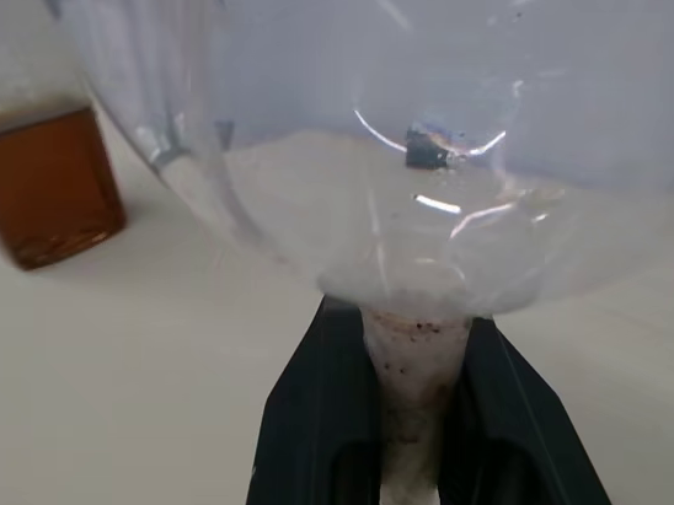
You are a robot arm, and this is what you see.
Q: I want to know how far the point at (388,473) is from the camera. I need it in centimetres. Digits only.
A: 7.0
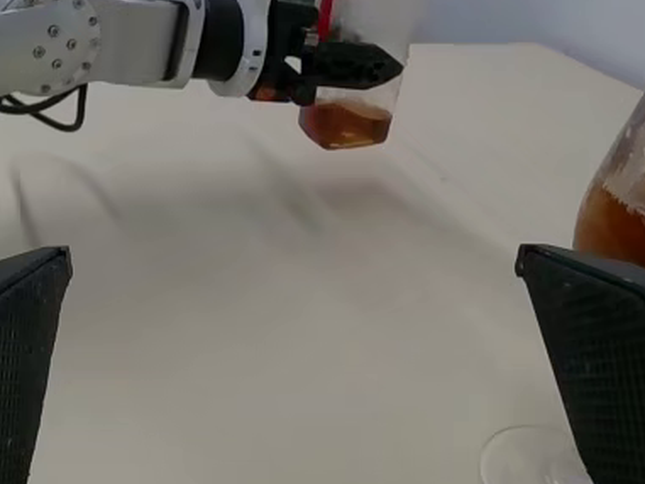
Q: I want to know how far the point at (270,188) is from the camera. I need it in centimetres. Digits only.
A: 47.3
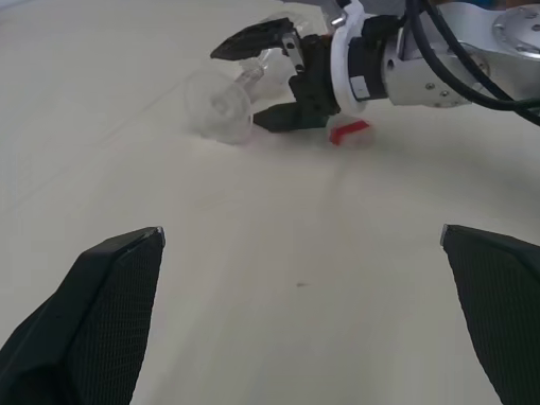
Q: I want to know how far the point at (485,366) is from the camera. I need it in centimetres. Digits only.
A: 8.4
